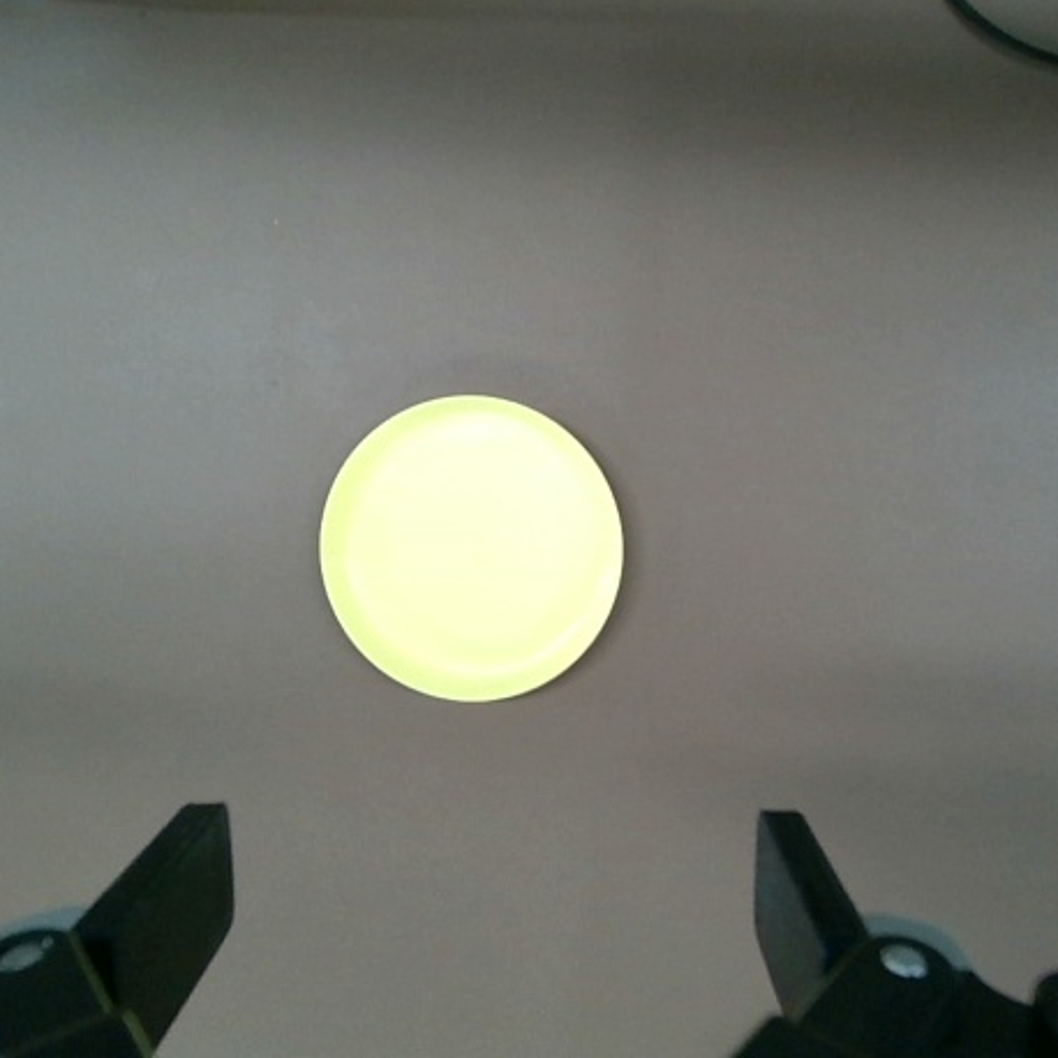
How wide is the yellow plate at 472,532 from the gripper's point of view in centimeters? No need to be exact. Format: JSON
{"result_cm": 19}
